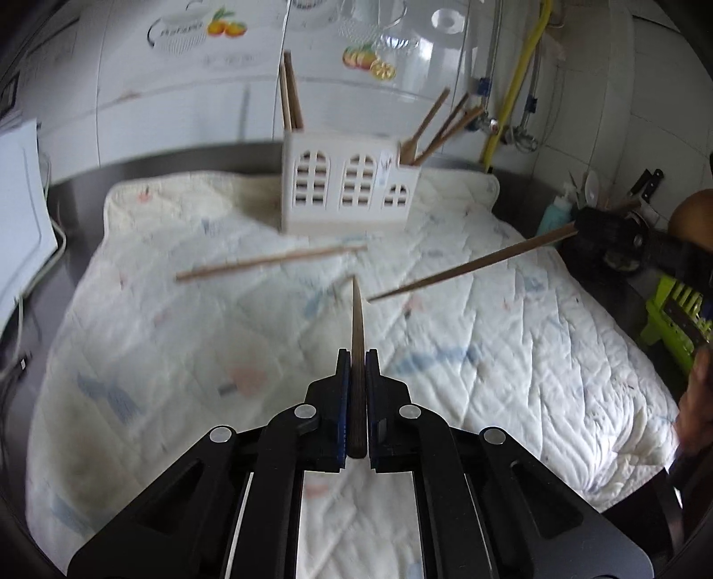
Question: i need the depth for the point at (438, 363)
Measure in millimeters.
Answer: 224

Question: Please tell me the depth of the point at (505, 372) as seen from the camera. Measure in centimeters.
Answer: 22

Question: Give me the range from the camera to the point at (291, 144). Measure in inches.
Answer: 11

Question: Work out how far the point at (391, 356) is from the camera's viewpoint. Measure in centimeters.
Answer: 22

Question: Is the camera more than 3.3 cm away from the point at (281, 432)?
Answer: yes

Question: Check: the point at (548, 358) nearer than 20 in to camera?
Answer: yes

